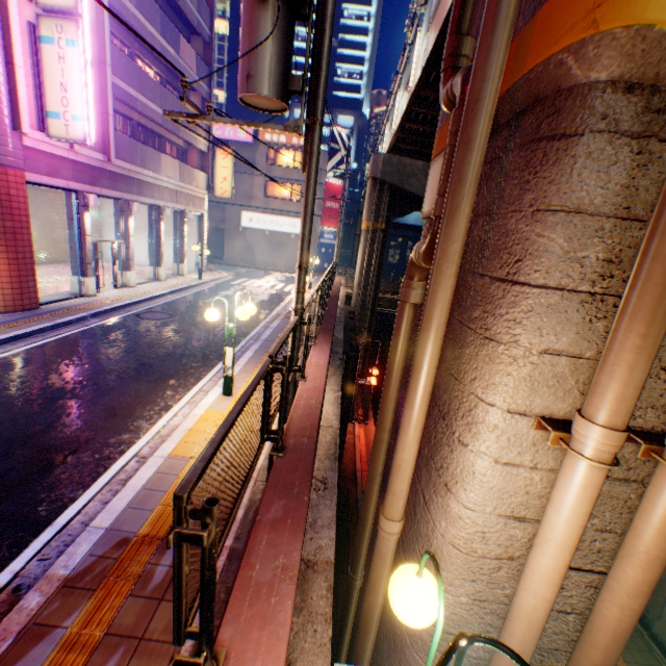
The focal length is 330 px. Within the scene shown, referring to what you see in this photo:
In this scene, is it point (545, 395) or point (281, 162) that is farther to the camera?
point (281, 162)

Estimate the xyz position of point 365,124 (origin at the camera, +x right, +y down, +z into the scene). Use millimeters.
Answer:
(5506, -35048, 55938)

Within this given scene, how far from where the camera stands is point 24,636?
2943mm

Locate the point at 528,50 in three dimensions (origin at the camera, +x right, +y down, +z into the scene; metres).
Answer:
(1.16, -1.67, 1.97)

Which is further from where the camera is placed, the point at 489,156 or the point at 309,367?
the point at 309,367

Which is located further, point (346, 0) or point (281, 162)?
point (346, 0)

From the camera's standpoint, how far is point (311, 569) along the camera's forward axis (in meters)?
3.62

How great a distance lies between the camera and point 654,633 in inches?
370

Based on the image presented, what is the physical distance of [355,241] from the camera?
48.2m

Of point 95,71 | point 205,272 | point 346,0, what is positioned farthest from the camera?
point 346,0

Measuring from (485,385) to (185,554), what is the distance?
211 centimetres

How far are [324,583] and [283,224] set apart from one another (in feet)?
110

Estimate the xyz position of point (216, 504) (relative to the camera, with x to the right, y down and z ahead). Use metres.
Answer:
(-0.60, 0.88, 1.72)

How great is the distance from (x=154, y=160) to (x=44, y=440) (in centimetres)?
1619

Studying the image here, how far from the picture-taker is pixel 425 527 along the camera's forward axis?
282 centimetres

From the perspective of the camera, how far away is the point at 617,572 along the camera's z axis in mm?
2066

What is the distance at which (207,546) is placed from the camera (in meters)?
1.77

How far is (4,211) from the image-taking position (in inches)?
406

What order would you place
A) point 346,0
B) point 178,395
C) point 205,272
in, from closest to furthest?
point 178,395 < point 205,272 < point 346,0

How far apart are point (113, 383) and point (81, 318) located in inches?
218

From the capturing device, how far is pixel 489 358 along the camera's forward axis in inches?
86.0

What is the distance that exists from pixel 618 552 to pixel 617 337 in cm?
145

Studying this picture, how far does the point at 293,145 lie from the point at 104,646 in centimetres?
3561
